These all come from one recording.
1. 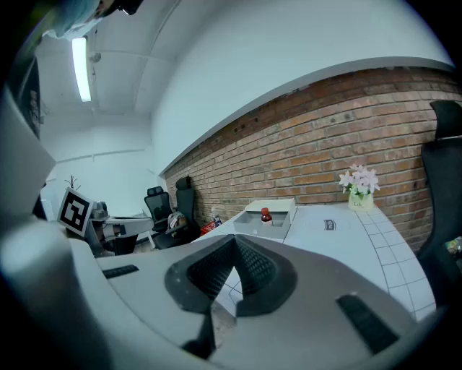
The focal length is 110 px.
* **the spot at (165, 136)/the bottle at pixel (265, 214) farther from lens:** The spot at (165, 136).
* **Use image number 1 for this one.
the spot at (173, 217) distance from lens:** 1.30m.
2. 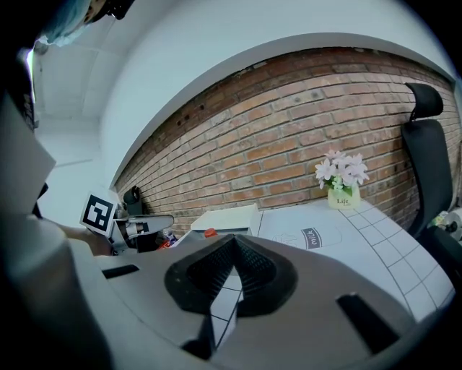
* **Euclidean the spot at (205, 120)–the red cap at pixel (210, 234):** 0.55m.
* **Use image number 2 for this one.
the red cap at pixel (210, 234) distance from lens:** 0.26m.
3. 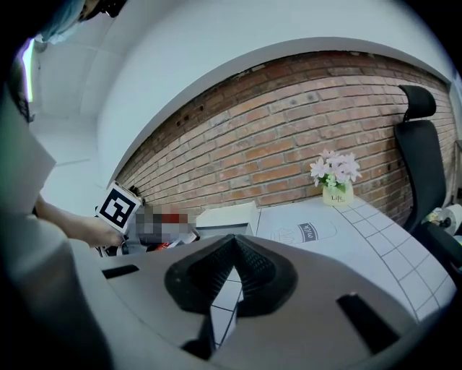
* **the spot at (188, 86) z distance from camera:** 0.39m.
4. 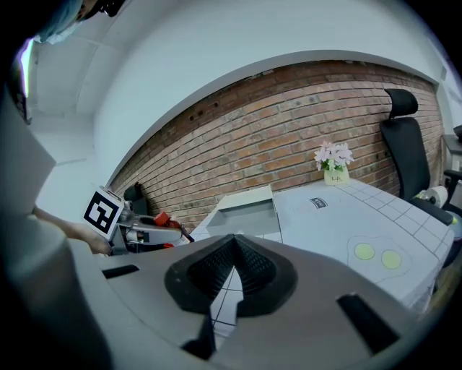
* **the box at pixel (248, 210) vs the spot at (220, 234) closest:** The spot at (220, 234).
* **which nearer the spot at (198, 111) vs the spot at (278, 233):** The spot at (278, 233).
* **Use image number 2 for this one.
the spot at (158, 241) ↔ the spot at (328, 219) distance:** 1.61m.
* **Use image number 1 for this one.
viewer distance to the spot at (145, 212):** 2.15m.
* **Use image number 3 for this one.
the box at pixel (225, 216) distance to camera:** 0.40m.
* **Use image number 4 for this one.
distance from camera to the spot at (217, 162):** 0.68m.
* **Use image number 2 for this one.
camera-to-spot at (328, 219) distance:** 0.28m.
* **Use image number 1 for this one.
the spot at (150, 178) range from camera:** 2.37m.
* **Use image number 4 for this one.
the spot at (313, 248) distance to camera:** 0.19m.
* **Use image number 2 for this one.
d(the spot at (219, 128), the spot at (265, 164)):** 0.29m.
